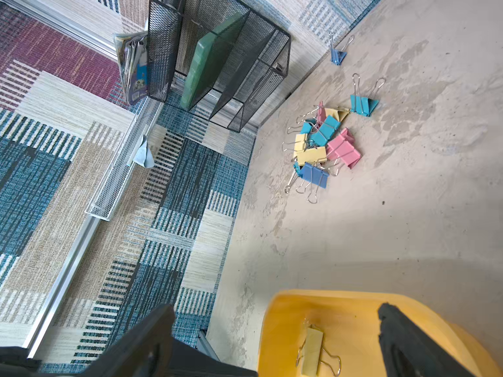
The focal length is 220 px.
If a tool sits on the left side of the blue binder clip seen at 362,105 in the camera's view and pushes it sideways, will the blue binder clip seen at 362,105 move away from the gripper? Yes
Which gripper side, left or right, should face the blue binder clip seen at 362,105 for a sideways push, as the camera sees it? Right
